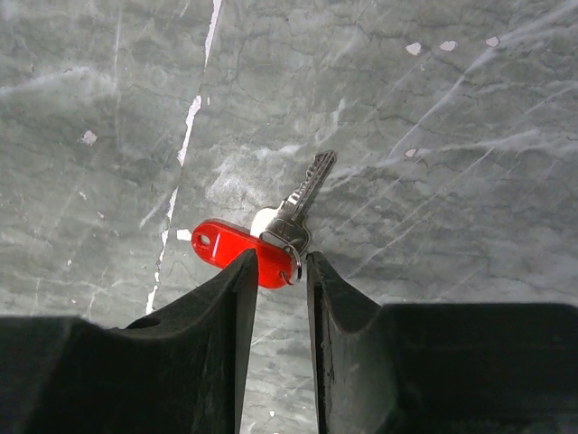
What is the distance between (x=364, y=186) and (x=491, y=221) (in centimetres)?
5.1

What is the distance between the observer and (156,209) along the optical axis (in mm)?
163

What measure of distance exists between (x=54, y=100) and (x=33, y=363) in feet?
0.511

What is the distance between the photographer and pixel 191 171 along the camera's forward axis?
0.499 feet

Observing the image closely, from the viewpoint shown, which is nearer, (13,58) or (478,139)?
(478,139)

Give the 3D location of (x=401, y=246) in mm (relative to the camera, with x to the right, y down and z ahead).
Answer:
(44, 13, 148)

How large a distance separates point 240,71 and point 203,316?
0.094 meters

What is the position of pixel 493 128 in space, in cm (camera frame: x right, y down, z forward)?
(7.0, -3.0, 12.4)

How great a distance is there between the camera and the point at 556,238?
135mm

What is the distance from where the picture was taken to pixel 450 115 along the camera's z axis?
125mm

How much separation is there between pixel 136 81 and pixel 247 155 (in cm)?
5.3

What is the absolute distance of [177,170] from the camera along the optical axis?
153 mm

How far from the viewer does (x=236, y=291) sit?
0.100 meters

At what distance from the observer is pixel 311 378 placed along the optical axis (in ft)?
0.614

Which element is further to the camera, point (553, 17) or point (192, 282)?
point (192, 282)

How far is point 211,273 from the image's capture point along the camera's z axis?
172 mm

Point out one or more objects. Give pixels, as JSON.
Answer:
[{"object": "red key", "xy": [232, 250]}]

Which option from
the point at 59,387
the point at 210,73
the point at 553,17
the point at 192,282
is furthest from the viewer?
the point at 192,282
